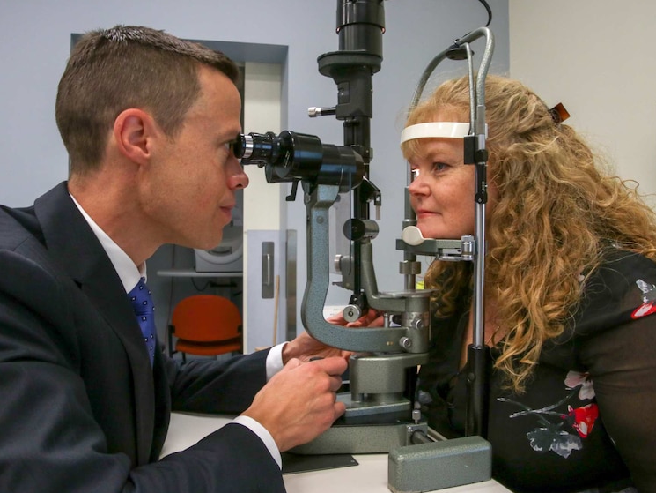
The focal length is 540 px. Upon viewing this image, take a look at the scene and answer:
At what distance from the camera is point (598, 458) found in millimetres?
1018

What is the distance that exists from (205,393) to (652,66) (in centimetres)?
204

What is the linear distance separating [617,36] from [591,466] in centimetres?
195

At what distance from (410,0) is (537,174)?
7.25 ft

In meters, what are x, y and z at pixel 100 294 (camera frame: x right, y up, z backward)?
(-0.38, -0.08, -0.91)

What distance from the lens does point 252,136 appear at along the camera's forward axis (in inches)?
40.3

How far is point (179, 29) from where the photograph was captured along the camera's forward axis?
2797 millimetres

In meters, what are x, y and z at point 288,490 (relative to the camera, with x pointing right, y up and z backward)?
(-0.07, -0.41, -0.91)

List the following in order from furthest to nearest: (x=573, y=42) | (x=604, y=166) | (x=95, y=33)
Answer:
1. (x=573, y=42)
2. (x=604, y=166)
3. (x=95, y=33)

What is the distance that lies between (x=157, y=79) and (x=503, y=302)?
822 mm

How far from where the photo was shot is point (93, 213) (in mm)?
1019

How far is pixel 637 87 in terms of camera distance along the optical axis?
7.12ft

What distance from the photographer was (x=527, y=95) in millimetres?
1222

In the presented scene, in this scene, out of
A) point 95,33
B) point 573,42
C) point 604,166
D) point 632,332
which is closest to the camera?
point 632,332

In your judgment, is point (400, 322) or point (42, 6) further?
point (42, 6)

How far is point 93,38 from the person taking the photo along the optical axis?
1.07 m

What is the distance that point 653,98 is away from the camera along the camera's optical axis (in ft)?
6.85

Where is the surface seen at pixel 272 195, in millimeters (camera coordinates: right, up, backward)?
(-329, 304, -3242)

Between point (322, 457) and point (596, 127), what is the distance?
2.03 m

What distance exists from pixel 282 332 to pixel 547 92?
1.93 meters

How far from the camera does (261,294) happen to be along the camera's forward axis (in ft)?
10.4

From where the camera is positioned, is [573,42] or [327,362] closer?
[327,362]
